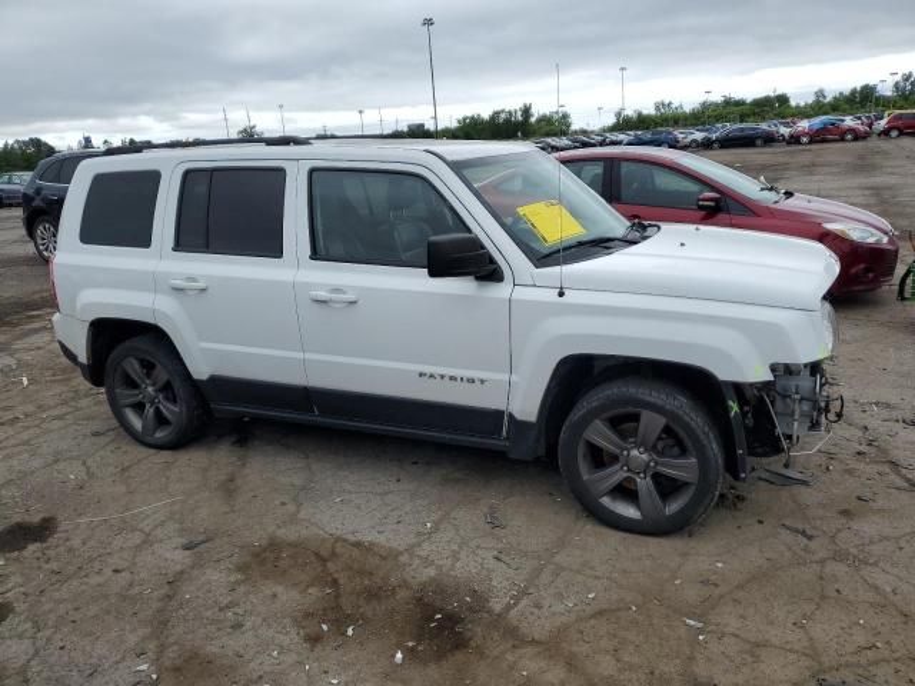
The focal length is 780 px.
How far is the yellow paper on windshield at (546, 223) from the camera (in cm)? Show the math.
Edge pixels: (516, 210), (586, 232)
Real size ≈ 38.3 cm
Size in pixels = √((586 − 516)² + (232 − 210)²) = 73 px
Depth = focal length × real size / size in pixels = 780 × 38.3 / 73 = 409.2 cm
